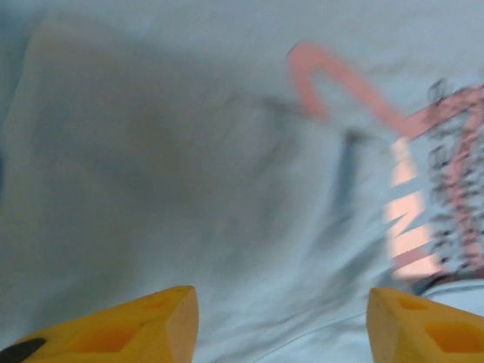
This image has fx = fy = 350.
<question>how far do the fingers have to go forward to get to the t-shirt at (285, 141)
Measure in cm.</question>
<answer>8.9</answer>
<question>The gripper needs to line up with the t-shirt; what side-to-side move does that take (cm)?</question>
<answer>0.2 to the right</answer>
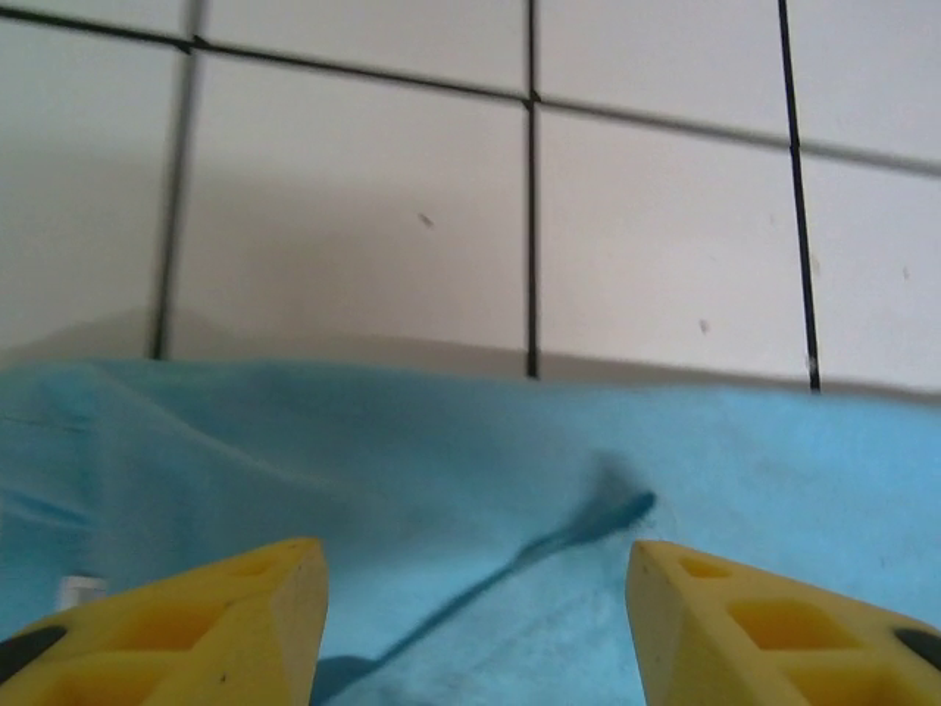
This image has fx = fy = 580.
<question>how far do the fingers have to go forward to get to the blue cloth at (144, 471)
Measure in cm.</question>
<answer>4.2</answer>
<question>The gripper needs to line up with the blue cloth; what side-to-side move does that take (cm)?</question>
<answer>7.9 to the left</answer>
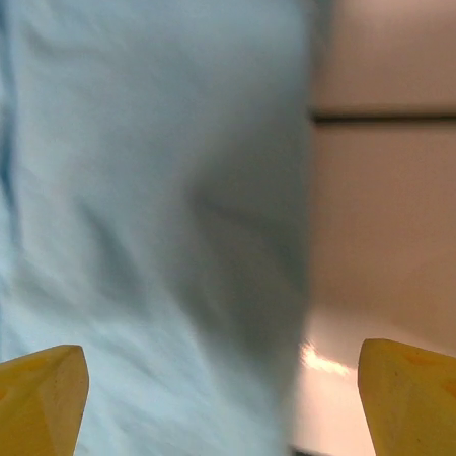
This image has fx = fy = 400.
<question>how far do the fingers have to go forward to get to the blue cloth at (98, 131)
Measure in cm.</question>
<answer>5.9</answer>
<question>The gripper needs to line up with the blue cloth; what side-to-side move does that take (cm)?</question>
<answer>3.9 to the left</answer>
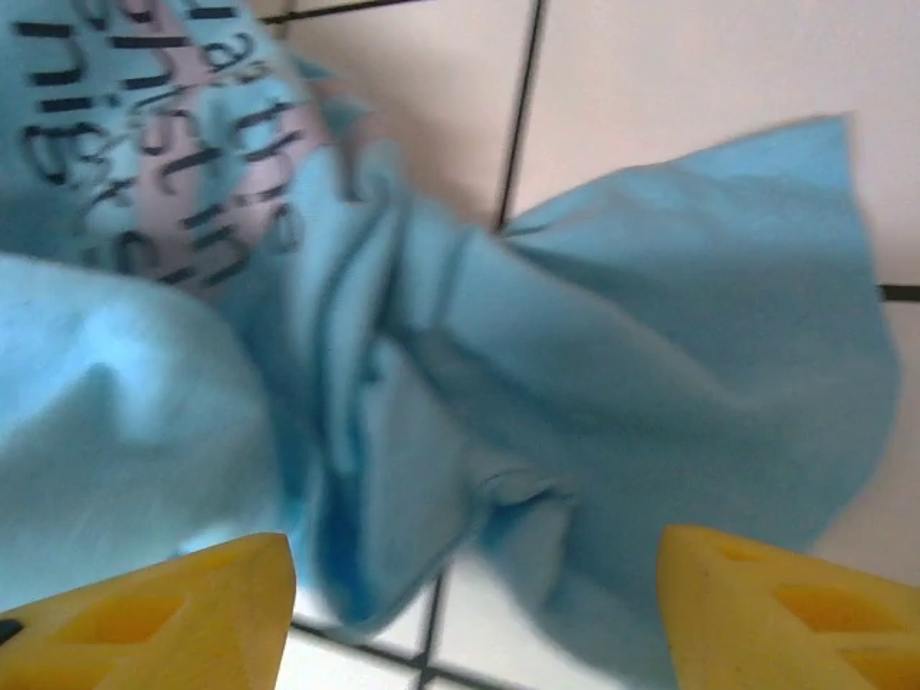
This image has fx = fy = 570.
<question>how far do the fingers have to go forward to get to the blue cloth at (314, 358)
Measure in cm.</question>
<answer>5.9</answer>
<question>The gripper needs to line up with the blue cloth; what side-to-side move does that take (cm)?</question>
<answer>3.9 to the left</answer>
